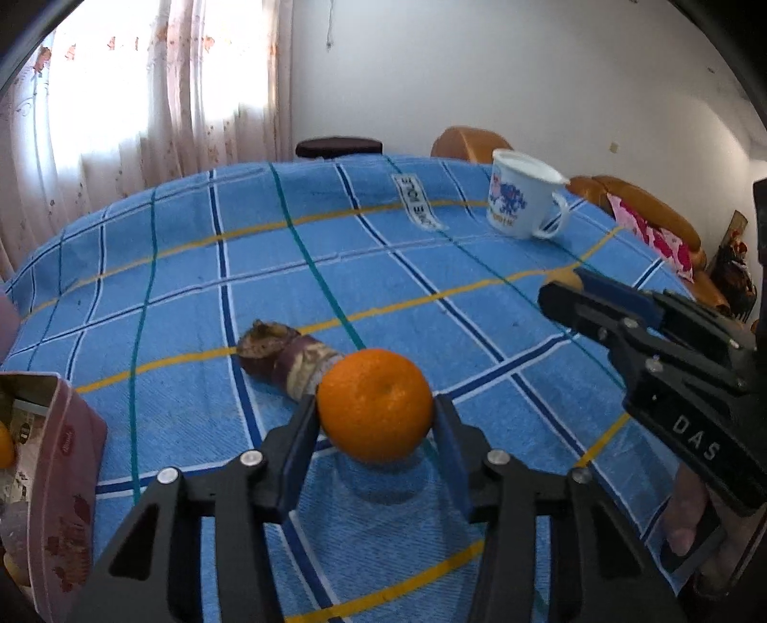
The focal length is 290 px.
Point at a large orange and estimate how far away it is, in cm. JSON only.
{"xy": [374, 398], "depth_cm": 10.0}
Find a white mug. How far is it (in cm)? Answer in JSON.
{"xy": [523, 184], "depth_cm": 27.8}
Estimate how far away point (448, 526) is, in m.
0.11
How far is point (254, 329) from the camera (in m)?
0.15
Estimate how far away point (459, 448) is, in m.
0.08
